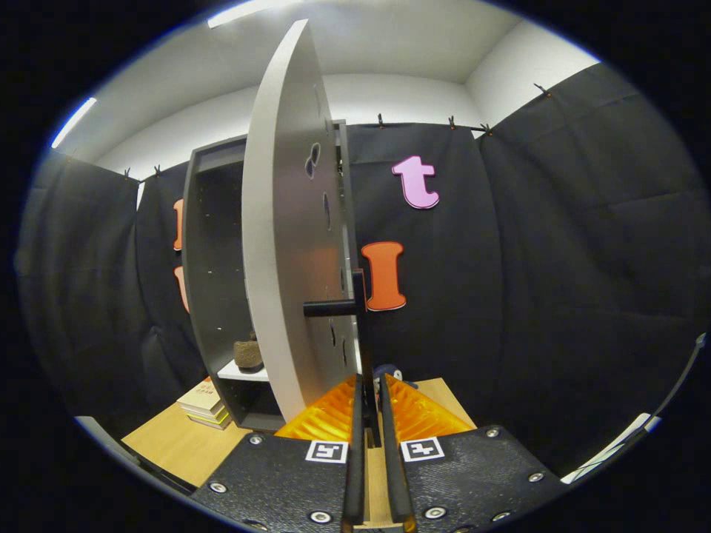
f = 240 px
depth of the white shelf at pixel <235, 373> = 45.2 cm
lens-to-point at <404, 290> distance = 89.3 cm
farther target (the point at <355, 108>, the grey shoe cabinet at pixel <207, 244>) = the point at <355, 108>
